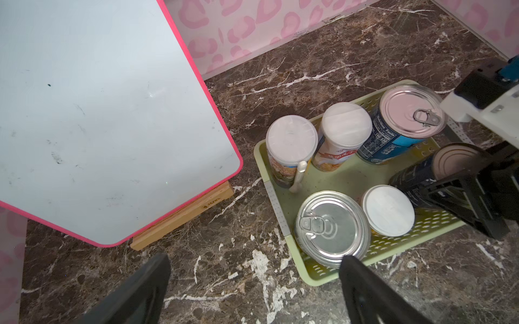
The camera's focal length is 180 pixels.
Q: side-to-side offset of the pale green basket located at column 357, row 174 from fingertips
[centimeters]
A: 19.9 cm right
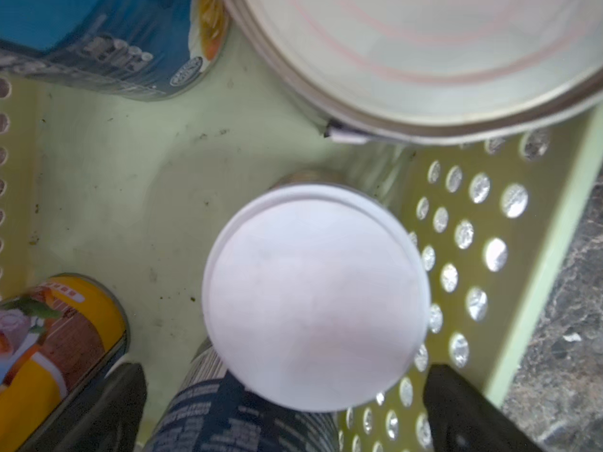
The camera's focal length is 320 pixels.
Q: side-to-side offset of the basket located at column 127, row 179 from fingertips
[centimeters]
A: 8.1 cm left
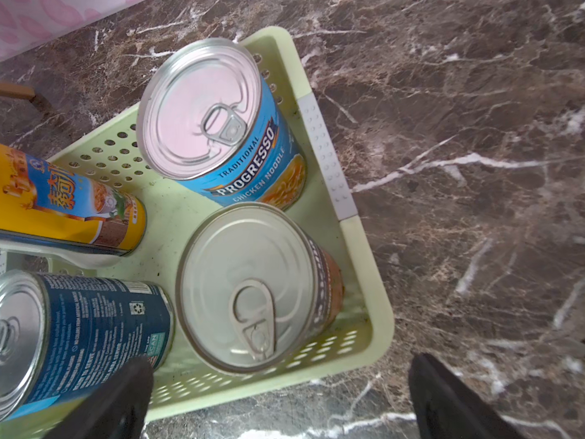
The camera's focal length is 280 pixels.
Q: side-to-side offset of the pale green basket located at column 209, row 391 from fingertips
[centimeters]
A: 3.9 cm left
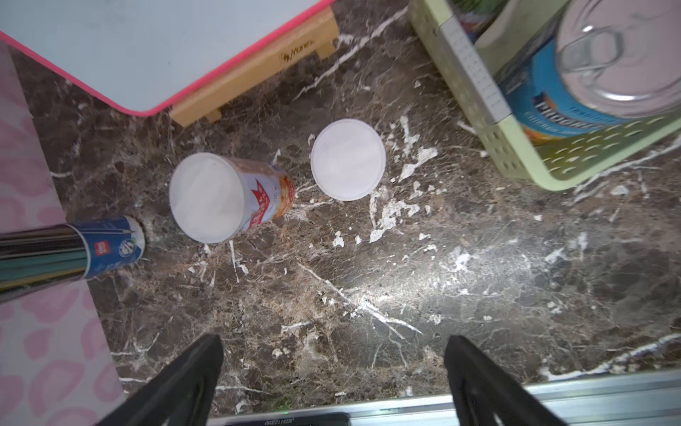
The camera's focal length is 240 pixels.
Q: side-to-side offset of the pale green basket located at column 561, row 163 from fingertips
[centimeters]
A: 18.8 cm right
